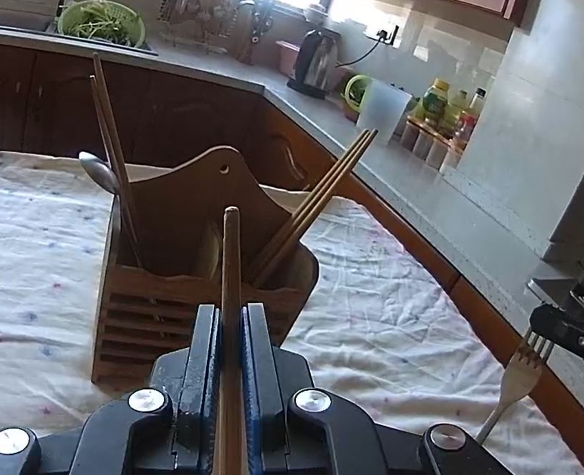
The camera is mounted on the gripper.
What's the range from the camera to the chopstick at [231, 379] in mm? Answer: 115
I need to know: is the surface at [456, 60] over 750 mm from the camera? Answer: Yes.
what's the gap in depth from the fork at [518, 383] to the surface at [565, 446]
Give it in mm. Answer: 200
I'd like the distance from the camera to the surface at [6, 398]. Give it in mm. Answer: 251
